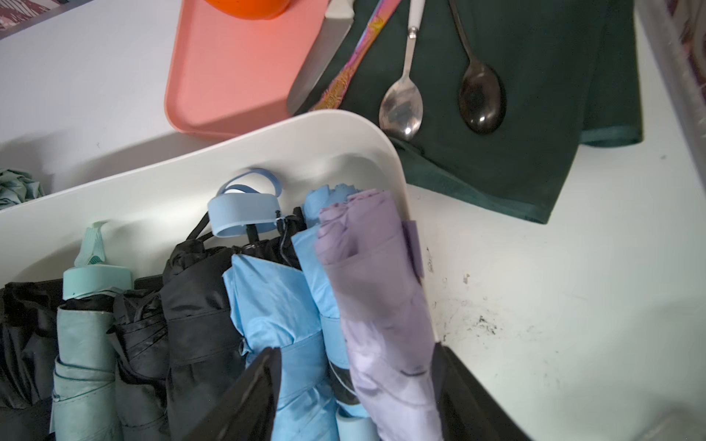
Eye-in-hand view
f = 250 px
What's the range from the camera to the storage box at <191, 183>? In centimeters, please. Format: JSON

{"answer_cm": 21.1}

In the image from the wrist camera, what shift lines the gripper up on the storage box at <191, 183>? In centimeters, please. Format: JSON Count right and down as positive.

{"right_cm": -14.1, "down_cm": -1.8}

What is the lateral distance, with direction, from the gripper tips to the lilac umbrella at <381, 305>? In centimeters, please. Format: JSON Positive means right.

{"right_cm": 1.3}

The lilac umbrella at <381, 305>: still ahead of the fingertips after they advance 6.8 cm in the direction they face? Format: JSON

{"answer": false}

